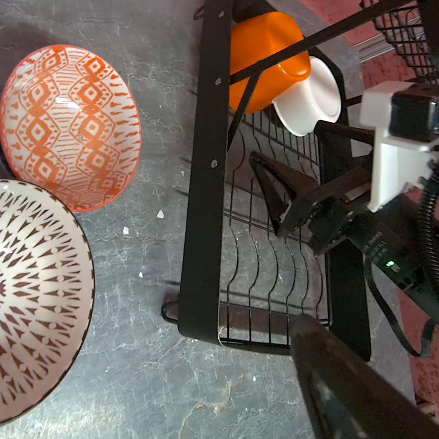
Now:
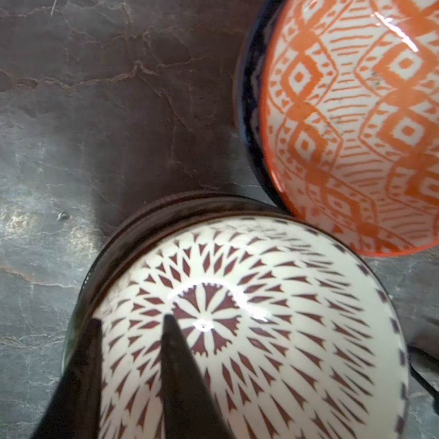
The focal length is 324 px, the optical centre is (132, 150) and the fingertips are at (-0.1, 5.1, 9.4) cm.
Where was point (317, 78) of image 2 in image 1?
[49, 133]
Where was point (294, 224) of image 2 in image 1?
[24, 187]
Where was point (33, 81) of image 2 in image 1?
out of view
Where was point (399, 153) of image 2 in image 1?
[95, 172]
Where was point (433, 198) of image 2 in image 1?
[105, 187]
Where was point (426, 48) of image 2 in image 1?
[99, 119]
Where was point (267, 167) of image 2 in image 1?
[17, 175]
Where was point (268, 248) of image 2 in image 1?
[10, 219]
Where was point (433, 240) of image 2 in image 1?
[103, 202]
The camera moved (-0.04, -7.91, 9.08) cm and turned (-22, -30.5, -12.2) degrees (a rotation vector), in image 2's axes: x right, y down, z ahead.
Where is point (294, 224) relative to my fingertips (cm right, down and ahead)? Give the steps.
Match in image 1: (24, 187)
Lens distortion: small
Without the rotation = (24, 187) rotated by (22, 30.5, 12.2) degrees = (210, 54)
Parallax in y = 54 − 224 = -170 px
Pixels from centre = 54 − 150 = -96 px
Depth = (focal length × move down − pixels from centre × move ahead) / parallax = (324 × (-7.91) − (-96) × 9.08) / (-170) = (-2562.84 − (-871.68)) / (-170) = -1691.16 / (-170) = 9.9 cm
Right of the camera ≈ 5.0 cm
Down from the camera ≈ 2.1 cm
Offset = (right, down, depth) − fingertips = (5.0, 2.1, 9.9) − (-0.1, 5.1, 9.4) = (5.1, -3.0, 0.5) cm
Is that point where the fingertips would close? no
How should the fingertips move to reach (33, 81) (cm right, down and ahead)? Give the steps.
Match in image 1: out of view, so can't triangulate
Depth by eye ≈ 17.2 cm
Right of the camera ≈ -5.3 cm
Down from the camera ≈ -3.5 cm
Offset = (right, down, depth) − fingertips = (-5.3, -3.5, 17.2) − (-0.1, 5.1, 9.4) = (-5.2, -8.6, 7.8) cm
Is that point where the fingertips would close? no
